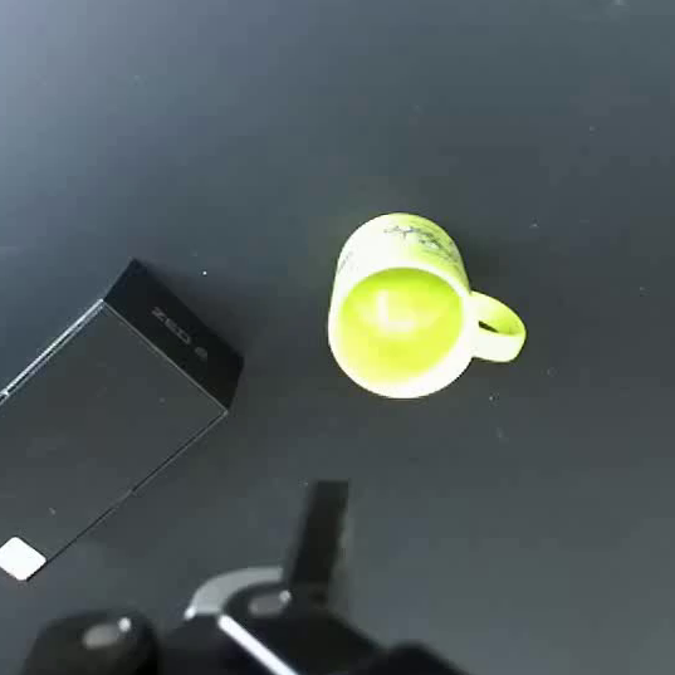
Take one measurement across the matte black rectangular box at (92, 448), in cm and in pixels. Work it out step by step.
Real span: about 9.9 cm
Endpoints: (19, 373), (133, 490)
Apparent span = sqrt((133 - 19)^2 + (490 - 373)^2) = 163 px
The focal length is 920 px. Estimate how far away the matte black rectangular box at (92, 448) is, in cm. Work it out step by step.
Distance = focal length * real span / apparent span = 920 * 9.9 / 163 = 55.9 cm
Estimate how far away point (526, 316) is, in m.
0.631
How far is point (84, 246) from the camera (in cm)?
59.2
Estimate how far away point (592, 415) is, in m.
0.672
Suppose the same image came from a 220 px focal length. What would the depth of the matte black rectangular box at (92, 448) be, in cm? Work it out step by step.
Distance = focal length * real span / apparent span = 220 * 9.9 / 163 = 13.4 cm
